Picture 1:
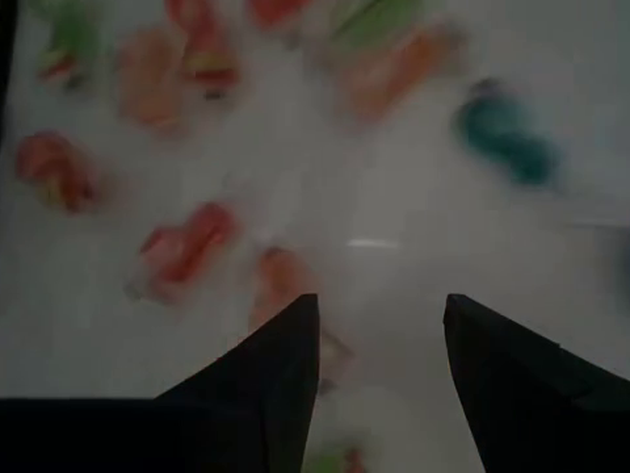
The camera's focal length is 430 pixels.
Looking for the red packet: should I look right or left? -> Left.
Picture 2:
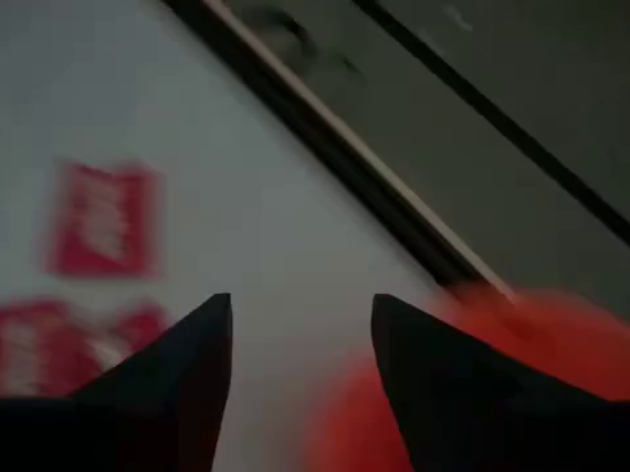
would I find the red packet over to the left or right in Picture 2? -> Left.
